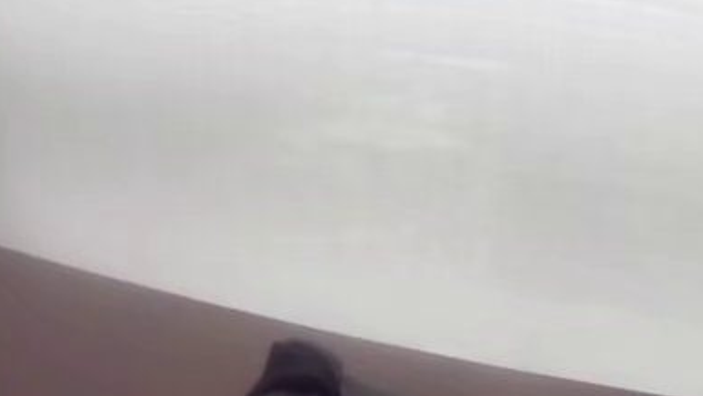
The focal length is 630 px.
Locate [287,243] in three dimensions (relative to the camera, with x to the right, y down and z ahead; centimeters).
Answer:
(-5.7, 4.1, 55.7)

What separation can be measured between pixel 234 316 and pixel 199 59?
222 millimetres

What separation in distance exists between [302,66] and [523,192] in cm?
19.5

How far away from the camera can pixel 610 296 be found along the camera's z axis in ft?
1.547

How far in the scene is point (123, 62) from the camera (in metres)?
0.531

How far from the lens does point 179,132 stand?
0.545 m

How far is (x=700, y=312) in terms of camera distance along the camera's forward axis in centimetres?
44.8

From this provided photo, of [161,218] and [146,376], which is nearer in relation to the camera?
[146,376]

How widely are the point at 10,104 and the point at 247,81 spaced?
0.976 feet

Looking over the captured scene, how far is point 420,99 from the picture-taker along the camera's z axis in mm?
460

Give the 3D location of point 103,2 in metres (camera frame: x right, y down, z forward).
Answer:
(-0.219, -0.177, 0.510)

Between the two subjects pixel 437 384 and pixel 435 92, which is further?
pixel 435 92

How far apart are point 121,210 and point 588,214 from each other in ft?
1.461

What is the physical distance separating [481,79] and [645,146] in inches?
5.08

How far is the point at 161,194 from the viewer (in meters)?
0.586

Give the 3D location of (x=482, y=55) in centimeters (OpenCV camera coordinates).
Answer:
(9.3, -10.1, 43.1)

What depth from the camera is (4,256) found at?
1.580ft

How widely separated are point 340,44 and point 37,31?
31.2cm

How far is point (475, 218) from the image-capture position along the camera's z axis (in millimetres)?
486

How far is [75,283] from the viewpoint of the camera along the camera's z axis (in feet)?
1.475

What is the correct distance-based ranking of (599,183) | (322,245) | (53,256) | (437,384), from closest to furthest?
1. (437,384)
2. (599,183)
3. (322,245)
4. (53,256)

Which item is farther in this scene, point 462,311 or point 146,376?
point 462,311

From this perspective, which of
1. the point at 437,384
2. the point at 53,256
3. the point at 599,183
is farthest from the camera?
the point at 53,256
